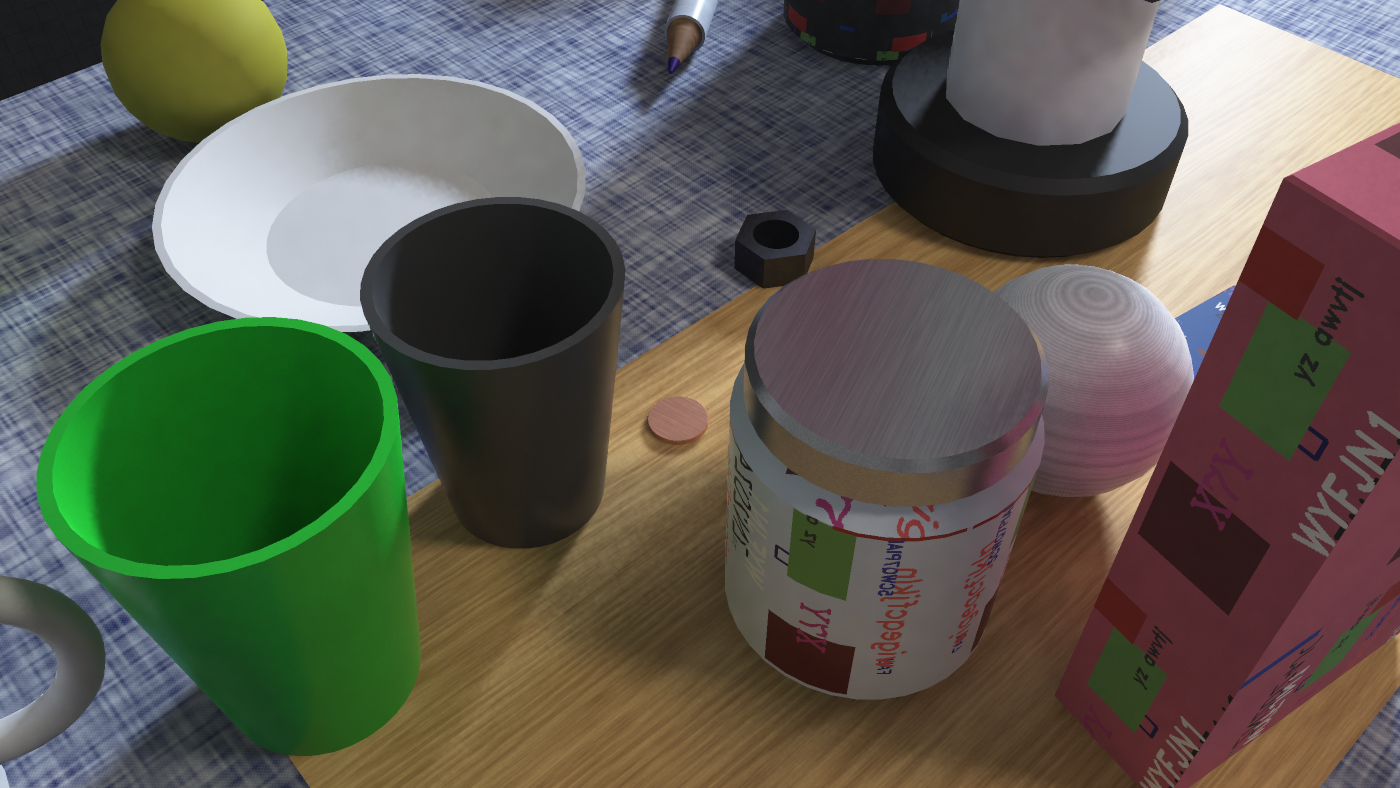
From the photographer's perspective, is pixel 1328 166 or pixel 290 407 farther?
pixel 290 407

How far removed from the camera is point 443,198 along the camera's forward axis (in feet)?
1.461

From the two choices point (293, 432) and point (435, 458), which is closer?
point (293, 432)

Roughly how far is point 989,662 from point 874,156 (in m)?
0.220

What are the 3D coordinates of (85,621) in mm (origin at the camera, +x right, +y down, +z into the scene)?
(-136, 50, 259)

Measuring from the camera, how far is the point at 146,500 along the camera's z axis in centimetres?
27.0

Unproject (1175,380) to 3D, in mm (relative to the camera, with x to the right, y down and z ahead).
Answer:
(126, -4, 311)

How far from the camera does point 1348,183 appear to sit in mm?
183

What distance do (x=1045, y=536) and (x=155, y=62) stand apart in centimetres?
35.5

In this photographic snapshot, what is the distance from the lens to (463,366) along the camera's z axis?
0.271m

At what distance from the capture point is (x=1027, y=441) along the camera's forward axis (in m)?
0.250

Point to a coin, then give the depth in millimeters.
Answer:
[677, 420], 369 millimeters

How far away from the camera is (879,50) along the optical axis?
0.508 metres

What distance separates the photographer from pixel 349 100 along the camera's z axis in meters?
0.464

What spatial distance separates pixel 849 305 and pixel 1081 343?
0.076m

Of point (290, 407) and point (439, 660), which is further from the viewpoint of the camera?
point (439, 660)

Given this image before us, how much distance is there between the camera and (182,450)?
0.276m

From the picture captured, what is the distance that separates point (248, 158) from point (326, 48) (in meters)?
0.108

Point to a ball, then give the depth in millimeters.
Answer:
[1101,375], 304 millimeters
